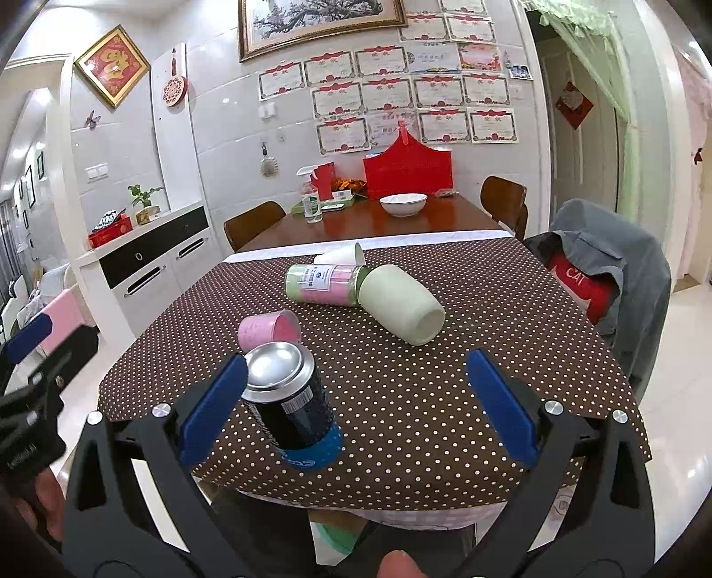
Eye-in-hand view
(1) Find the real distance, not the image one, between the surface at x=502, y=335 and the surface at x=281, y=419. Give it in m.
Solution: 0.295
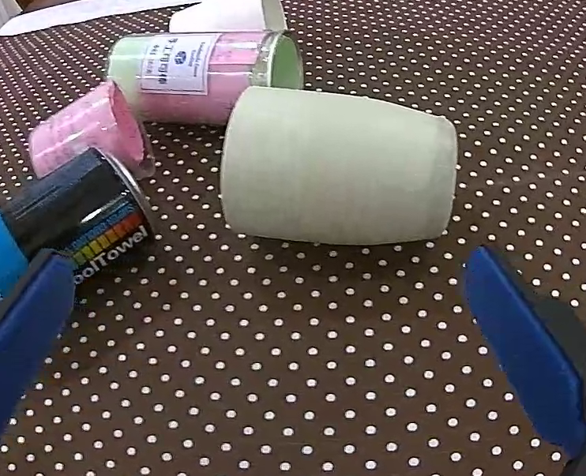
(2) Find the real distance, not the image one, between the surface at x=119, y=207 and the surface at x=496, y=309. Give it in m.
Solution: 0.190
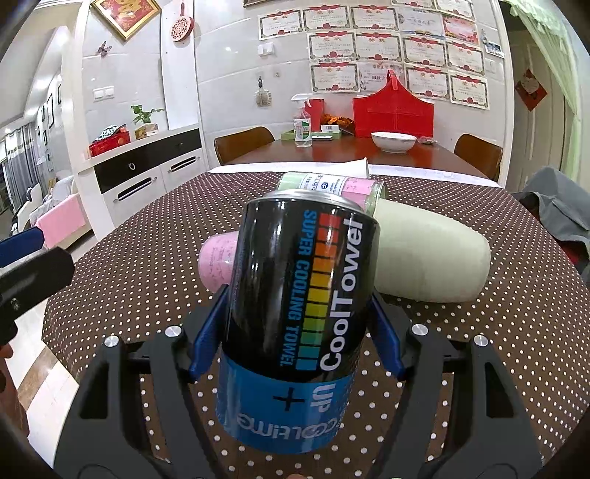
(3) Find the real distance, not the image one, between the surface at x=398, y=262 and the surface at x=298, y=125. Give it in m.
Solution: 0.783
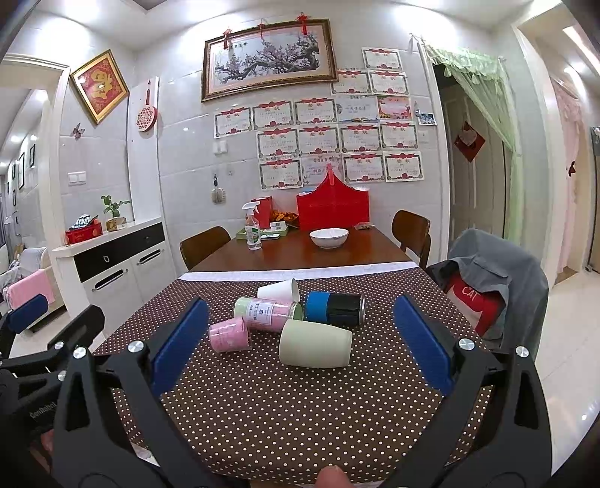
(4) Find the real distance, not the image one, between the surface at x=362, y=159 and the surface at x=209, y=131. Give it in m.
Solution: 1.082
